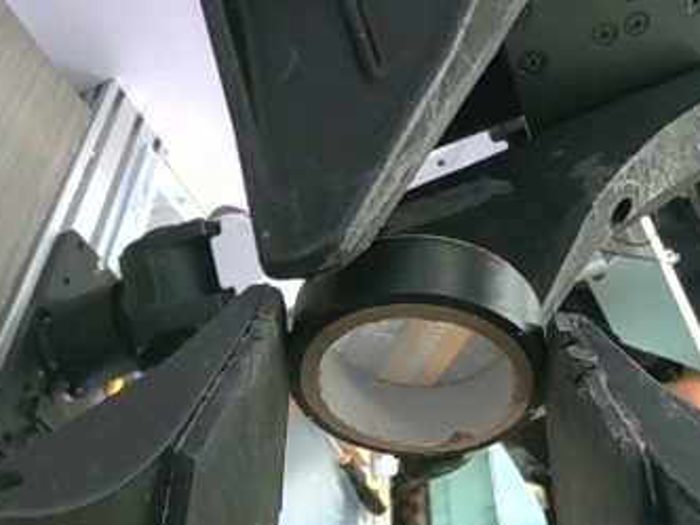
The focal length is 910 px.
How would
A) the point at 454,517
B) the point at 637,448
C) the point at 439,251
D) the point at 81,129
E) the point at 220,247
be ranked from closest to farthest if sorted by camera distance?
the point at 637,448 < the point at 439,251 < the point at 220,247 < the point at 81,129 < the point at 454,517

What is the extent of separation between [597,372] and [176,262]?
49.1 cm

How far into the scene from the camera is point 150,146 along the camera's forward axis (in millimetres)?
888

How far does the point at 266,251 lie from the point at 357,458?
0.959m

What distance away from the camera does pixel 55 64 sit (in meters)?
0.857

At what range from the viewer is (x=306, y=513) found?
929 mm

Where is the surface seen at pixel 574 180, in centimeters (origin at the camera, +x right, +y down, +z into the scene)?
(5.1, -1.9, 20.2)

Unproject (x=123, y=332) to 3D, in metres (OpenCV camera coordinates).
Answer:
(-0.145, 0.044, 0.615)

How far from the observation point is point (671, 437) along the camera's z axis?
8.5 cm

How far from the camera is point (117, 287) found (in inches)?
24.64

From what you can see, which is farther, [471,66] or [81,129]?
[81,129]

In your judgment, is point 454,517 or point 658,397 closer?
point 658,397

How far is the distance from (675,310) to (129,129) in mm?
798

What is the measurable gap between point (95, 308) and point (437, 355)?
0.504 meters

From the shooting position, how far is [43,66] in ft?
2.532

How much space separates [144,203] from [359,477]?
415mm

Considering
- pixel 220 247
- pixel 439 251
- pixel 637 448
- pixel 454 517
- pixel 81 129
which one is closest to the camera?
pixel 637 448

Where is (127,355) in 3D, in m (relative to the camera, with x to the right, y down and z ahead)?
(-0.143, 0.060, 0.619)

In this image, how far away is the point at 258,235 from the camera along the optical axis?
0.444ft

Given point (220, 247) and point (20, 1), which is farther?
point (20, 1)

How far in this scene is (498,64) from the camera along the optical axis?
0.215 meters

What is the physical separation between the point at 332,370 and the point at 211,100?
2.519ft

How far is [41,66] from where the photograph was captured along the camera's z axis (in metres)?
0.767
